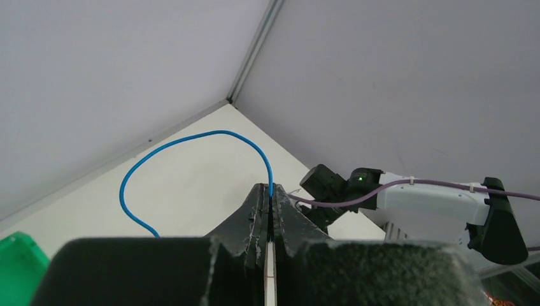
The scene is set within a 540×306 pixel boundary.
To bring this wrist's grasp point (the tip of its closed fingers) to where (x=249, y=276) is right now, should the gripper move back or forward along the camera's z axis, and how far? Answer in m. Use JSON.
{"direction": "back", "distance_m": 0.101}

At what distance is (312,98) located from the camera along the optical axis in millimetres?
872

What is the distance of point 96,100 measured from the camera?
19.01 inches

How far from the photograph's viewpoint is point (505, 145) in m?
0.698

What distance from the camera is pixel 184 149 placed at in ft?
2.533

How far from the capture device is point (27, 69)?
1.141 feet

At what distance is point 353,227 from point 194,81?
25.51 inches

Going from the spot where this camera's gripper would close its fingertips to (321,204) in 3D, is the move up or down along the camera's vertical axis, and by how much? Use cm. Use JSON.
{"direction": "down", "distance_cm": 8.0}

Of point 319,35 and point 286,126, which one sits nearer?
point 319,35

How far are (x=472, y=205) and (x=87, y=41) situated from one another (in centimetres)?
63.7

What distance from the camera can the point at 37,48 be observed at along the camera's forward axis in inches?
13.40

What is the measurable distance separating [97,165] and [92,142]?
0.300ft

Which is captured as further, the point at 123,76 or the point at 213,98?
the point at 213,98

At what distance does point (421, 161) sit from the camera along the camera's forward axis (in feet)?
2.672

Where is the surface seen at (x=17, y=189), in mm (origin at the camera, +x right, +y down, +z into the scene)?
(-443, 55, 472)

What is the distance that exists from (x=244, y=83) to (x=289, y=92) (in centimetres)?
17.1

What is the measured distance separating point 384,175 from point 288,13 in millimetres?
536

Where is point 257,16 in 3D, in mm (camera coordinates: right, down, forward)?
(-43, -393, 764)

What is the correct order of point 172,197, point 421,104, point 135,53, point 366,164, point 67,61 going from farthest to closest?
point 366,164 → point 421,104 → point 172,197 → point 135,53 → point 67,61

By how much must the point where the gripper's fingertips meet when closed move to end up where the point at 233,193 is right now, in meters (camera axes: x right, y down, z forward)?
(-0.106, 0.081, 0.602)

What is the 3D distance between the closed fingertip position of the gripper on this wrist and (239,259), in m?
0.108

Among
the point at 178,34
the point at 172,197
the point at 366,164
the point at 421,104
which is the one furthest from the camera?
the point at 366,164

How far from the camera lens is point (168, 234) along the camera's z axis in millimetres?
606

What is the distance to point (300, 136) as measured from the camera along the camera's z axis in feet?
3.147

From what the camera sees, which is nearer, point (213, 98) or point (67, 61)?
point (67, 61)

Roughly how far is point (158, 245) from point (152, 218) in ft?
2.120

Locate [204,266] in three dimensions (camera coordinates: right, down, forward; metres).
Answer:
(-0.008, 0.012, 0.031)
